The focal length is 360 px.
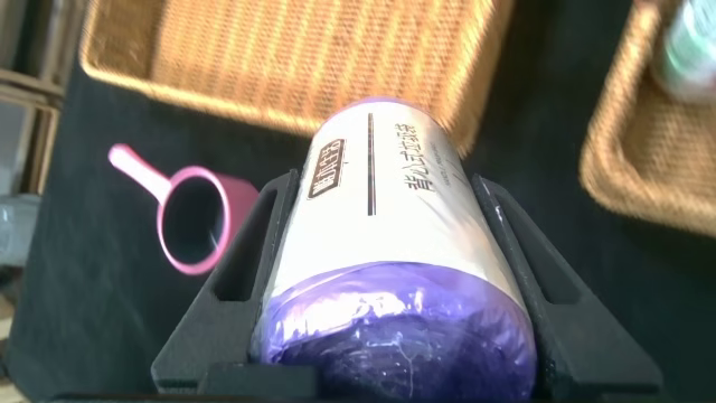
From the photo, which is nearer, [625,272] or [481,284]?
[481,284]

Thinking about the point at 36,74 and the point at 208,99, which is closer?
the point at 208,99

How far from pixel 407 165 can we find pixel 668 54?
7.22 inches

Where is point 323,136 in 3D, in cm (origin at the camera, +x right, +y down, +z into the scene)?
(-1.1, -2.5, 13.0)

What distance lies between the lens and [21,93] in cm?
151.5

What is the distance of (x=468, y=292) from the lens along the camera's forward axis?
63 mm

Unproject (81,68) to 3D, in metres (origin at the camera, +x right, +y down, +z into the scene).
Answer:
(-0.386, -0.192, 0.506)

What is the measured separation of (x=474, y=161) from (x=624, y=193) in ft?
0.348

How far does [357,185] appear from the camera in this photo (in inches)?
3.43

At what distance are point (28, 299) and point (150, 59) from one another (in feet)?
1.352

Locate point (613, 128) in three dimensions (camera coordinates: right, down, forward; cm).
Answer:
(12.1, -3.6, 16.9)

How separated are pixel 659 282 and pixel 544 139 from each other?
0.107 meters

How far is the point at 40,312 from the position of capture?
1.686ft

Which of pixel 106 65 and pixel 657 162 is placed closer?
pixel 657 162

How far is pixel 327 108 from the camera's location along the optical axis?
1.025 ft

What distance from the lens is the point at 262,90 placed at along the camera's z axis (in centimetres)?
34.5

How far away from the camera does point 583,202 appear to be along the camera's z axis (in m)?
0.229

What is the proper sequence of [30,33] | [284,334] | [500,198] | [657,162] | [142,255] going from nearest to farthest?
[284,334] < [500,198] < [657,162] < [142,255] < [30,33]

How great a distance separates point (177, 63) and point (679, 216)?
1.485ft

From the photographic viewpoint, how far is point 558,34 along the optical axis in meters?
0.241

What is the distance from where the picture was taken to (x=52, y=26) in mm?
1638

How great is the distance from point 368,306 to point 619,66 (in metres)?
0.183

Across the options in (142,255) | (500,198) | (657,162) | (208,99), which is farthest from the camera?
(142,255)
